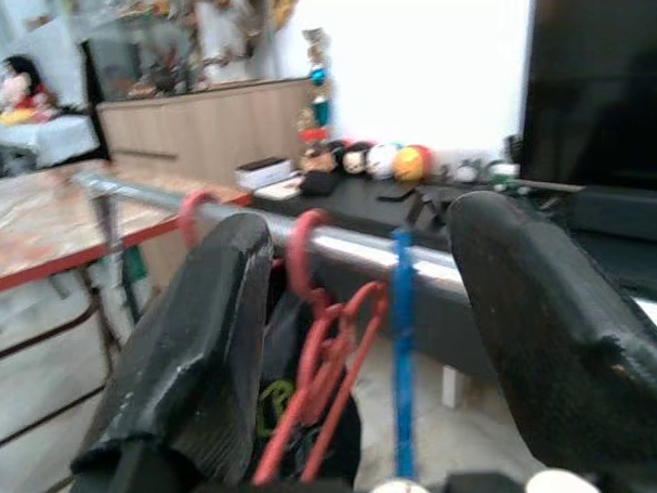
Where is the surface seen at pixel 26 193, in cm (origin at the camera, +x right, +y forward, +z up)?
(-70.9, 100.3, 12.5)

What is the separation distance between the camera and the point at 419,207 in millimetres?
962

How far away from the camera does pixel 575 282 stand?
2.47 inches

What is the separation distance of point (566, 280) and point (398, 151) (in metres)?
1.298

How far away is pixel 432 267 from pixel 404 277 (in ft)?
0.061

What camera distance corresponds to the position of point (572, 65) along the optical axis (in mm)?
857

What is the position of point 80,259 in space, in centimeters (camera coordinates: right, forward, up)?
(-37.7, 65.1, -1.9)

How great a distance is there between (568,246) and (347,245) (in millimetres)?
205

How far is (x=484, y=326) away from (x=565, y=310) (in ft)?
0.091

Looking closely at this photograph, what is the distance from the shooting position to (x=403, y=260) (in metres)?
0.220

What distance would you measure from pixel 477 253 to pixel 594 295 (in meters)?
0.026

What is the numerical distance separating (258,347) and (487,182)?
45.12 inches

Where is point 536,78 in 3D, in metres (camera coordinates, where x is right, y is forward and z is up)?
(0.431, 0.903, 0.350)

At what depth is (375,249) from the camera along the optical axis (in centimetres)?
26.0

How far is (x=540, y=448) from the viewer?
0.073 metres

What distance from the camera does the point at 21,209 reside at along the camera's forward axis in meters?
0.866

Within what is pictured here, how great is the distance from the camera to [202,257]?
0.072m

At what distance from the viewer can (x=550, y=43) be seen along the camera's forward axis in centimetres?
86.5
